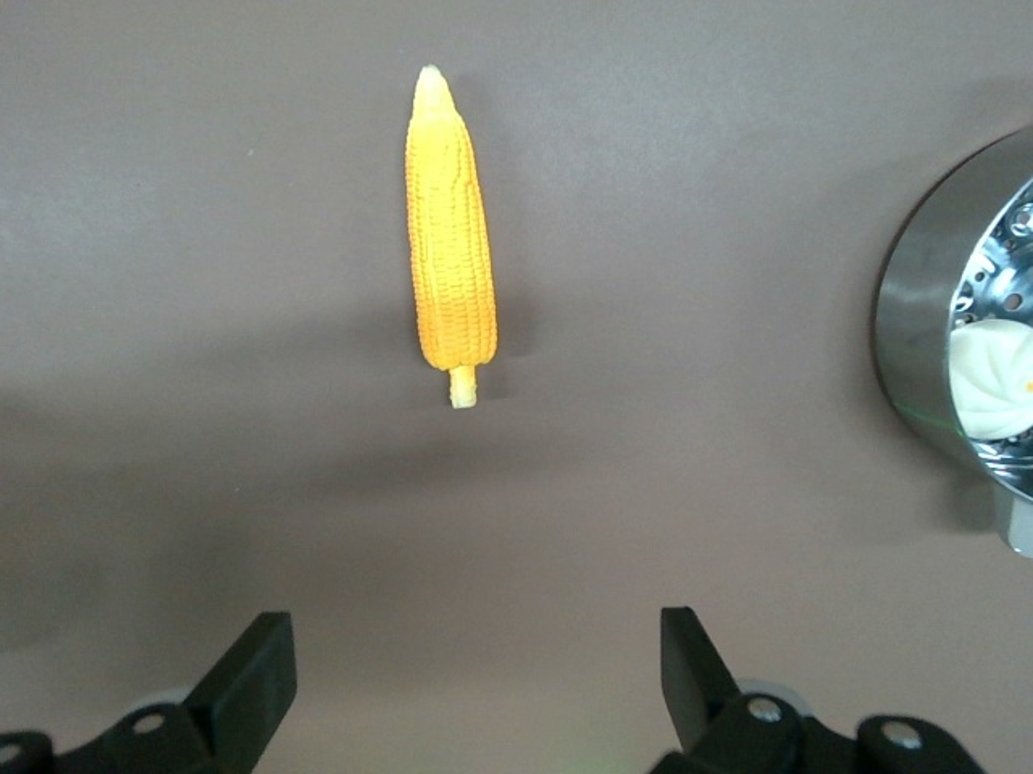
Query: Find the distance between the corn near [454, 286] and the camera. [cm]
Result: roughly 38.1 centimeters
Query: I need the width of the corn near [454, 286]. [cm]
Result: roughly 4.7 centimeters
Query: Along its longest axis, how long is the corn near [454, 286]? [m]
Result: roughly 0.209 meters
